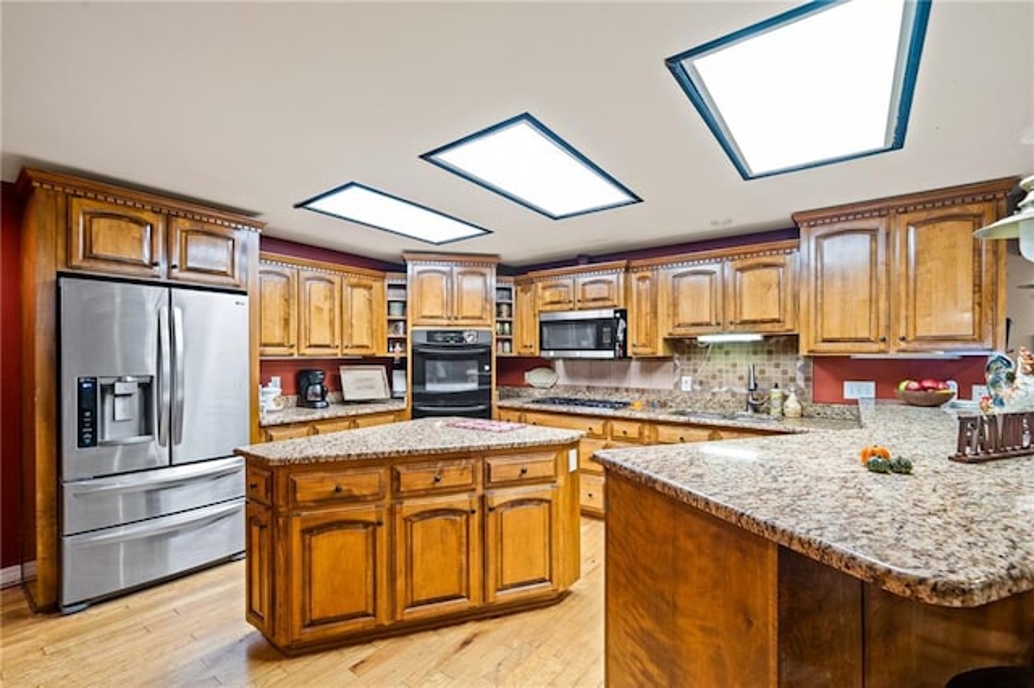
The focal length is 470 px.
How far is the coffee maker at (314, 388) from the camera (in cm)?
405.5
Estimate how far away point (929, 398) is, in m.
2.81
